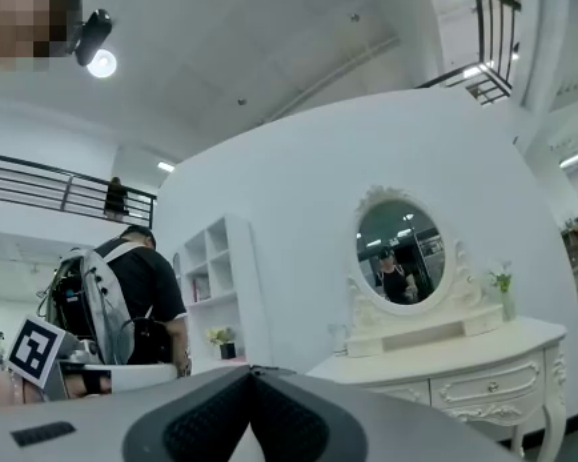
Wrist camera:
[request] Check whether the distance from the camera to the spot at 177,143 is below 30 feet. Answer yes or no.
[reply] yes
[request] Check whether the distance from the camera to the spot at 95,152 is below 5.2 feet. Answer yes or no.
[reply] no
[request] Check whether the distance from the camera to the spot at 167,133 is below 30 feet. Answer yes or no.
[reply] yes
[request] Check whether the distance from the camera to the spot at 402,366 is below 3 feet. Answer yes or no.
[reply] yes
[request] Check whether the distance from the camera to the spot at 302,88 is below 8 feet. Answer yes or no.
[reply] no
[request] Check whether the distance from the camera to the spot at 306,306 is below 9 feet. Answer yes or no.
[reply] yes
